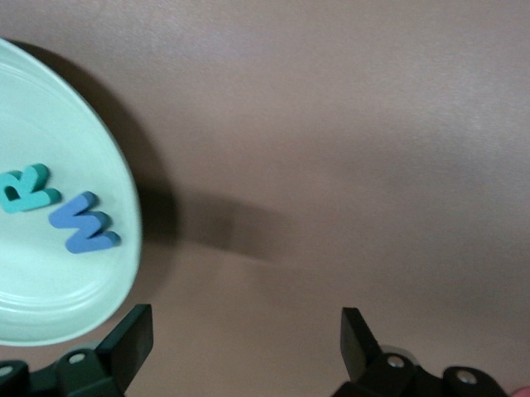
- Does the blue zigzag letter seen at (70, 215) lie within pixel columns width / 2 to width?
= no
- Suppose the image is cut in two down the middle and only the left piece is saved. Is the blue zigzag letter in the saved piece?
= yes
